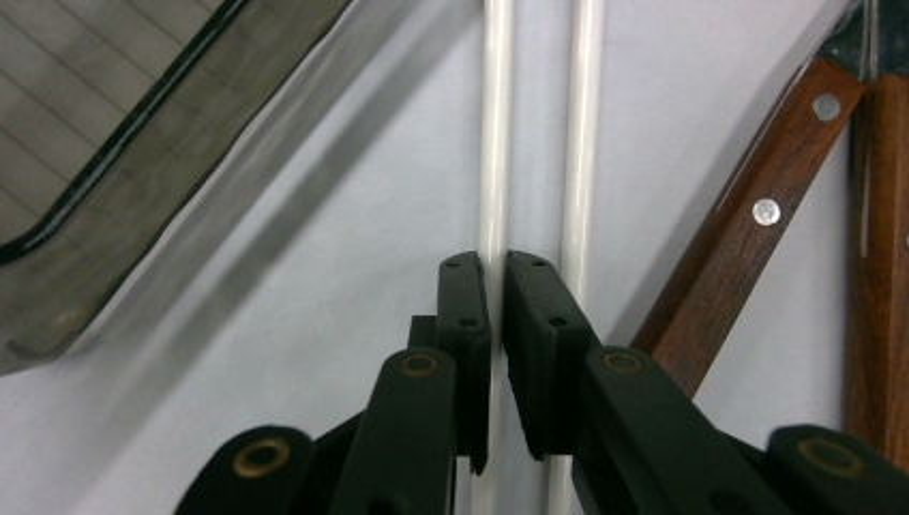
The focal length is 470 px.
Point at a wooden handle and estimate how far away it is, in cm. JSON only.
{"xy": [687, 327], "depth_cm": 10.1}
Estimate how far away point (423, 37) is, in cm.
11.1
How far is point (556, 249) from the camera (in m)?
0.11
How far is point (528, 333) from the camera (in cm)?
7.8
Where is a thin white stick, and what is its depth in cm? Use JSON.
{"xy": [500, 54], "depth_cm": 11.0}
